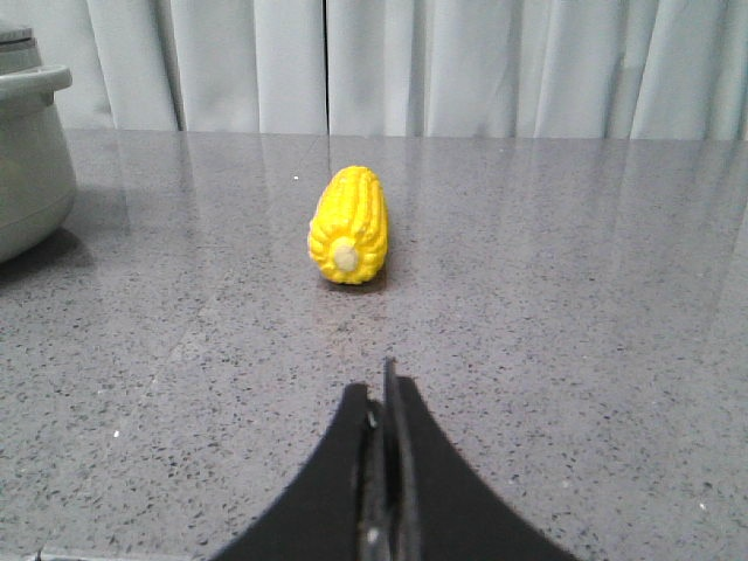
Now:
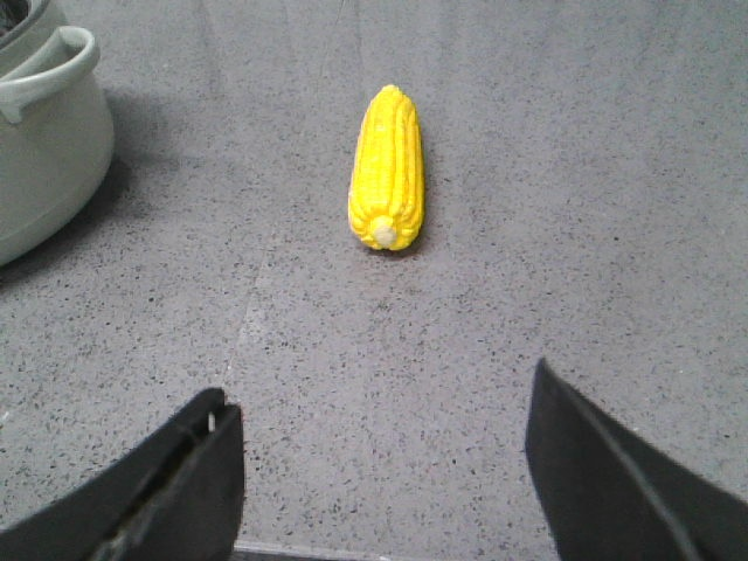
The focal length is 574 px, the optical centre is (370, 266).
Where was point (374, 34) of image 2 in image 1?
[343, 157]
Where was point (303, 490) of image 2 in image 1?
[229, 495]
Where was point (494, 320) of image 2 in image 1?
[470, 339]
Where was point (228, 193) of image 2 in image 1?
[183, 249]
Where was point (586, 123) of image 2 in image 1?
[547, 207]
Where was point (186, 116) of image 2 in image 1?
[151, 201]
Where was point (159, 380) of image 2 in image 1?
[65, 393]
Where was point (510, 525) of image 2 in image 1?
hidden
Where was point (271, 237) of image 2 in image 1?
[224, 279]
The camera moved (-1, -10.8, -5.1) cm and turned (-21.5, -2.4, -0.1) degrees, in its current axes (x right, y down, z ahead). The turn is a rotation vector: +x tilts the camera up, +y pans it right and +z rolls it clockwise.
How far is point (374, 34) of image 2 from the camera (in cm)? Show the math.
Same point in image 1: (343, 157)
Lens distortion: small
Corrected for the turn = (343, 157) rotated by (21.5, 2.4, 0.1) degrees = (365, -96)
Disparity in y = -96 − 34 = -130 px
Pixels from centre = -96 − 266 = -362 px
Depth = (focal length × move down − pixels from centre × move ahead) ÷ disparity = (574 × (-10.8) − (-362) × (-5.1)) ÷ (-130) = (-6199.2 − 1846.2) ÷ (-130) = -8045.4 ÷ (-130) = 61.9 cm
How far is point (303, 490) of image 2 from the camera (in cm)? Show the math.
Same point in image 1: (229, 495)
Lens distortion: small
Corrected for the turn = (229, 495) rotated by (21.5, 2.4, 0.1) degrees = (263, 267)
Disparity in y = 267 − 490 = -223 px
Pixels from centre = 267 − 266 = 1 px
Depth = (focal length × move down − pixels from centre × move ahead) ÷ disparity = (574 × (-10.8) − 1 × (-5.1)) ÷ (-223) = (-6199.2 − (-5.1)) ÷ (-223) = -6194.1 ÷ (-223) = 27.8 cm
